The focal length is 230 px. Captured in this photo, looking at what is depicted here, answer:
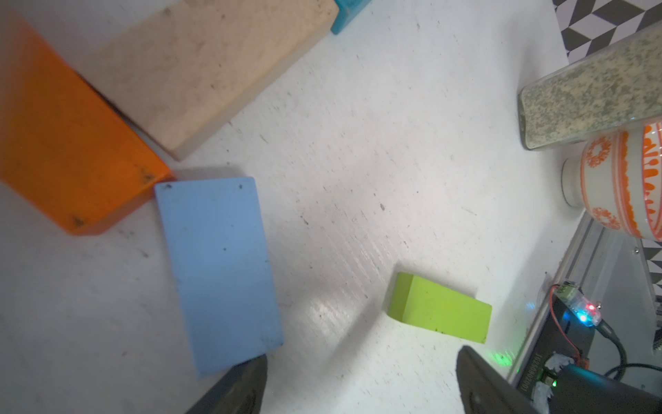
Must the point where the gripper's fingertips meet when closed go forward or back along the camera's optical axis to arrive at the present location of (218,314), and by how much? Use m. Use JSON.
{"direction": "back", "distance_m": 0.019}

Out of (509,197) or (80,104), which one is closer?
(80,104)

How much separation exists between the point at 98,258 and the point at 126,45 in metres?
0.061

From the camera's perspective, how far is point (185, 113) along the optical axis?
7.6 centimetres

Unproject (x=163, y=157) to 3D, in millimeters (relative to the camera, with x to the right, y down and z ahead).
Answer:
(-63, -20, 79)

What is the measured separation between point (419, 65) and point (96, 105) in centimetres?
14.6

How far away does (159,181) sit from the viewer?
70 mm

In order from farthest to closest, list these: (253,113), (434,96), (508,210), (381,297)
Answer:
1. (508,210)
2. (434,96)
3. (381,297)
4. (253,113)

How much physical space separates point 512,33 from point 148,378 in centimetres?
30.2

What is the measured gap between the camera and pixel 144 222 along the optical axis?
0.075m

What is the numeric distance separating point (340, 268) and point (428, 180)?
7.4 centimetres

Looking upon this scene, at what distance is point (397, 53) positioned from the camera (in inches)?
5.10

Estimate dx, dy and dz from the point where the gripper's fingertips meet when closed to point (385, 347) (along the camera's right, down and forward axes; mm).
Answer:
(19, 13, 27)

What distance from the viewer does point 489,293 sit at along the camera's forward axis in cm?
16.9

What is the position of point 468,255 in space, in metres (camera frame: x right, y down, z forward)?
(0.082, 0.023, 0.158)

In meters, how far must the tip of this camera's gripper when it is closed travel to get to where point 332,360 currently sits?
0.017

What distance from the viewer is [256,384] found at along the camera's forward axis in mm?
82

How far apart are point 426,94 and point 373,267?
4.05 inches

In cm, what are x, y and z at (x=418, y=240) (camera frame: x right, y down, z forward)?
(4.1, 1.1, 13.5)

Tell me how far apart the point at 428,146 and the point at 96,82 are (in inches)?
5.59

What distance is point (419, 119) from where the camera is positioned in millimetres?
138

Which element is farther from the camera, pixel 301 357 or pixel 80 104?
pixel 301 357

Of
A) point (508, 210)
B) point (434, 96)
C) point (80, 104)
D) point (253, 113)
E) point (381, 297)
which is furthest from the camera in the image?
point (508, 210)

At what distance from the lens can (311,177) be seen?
0.104 m

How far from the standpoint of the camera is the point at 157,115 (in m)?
0.072

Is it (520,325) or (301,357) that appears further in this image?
(520,325)

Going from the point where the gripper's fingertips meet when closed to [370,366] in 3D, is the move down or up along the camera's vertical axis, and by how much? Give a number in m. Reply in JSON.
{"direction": "down", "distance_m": 0.019}
